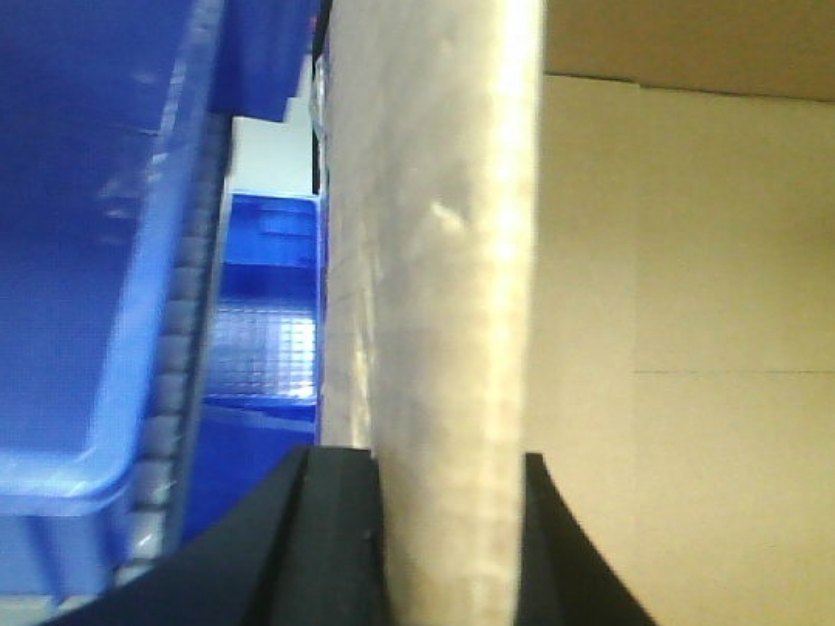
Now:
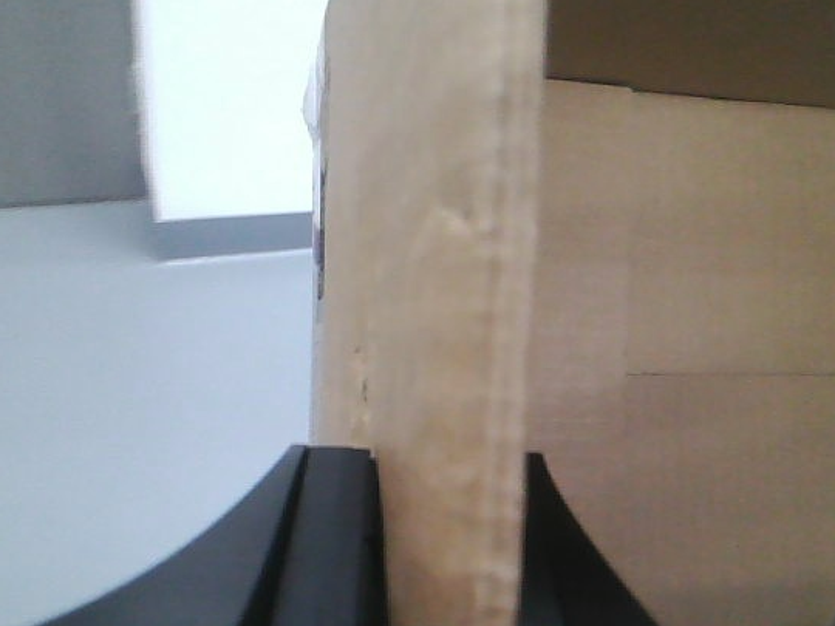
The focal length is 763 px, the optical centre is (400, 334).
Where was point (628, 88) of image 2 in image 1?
[636, 85]
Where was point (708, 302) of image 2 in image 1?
[722, 304]
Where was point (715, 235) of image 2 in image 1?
[728, 237]
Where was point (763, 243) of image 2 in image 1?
[777, 244]
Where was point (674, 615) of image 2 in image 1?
[689, 619]
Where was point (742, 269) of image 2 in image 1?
[756, 271]
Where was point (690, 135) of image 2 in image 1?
[702, 136]
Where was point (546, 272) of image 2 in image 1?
[558, 275]
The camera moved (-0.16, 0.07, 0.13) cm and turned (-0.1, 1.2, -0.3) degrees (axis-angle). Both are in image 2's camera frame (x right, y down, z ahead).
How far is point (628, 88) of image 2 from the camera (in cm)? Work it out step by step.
Same point in image 1: (636, 85)
Lens distortion: small
Without the rotation = (636, 85) rotated by (0.1, -1.2, 0.3) degrees = (620, 86)
Shift in x = 620 - 628 = -8 px, too small to triangulate
Depth by eye ~ 34.5 cm
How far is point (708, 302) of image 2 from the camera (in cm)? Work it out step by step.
Same point in image 1: (722, 304)
Lens distortion: small
Without the rotation = (722, 304) rotated by (0.1, -1.2, 0.3) degrees = (704, 305)
Shift in x = 704 - 708 = -4 px, too small to triangulate
Depth by eye ~ 35.3 cm
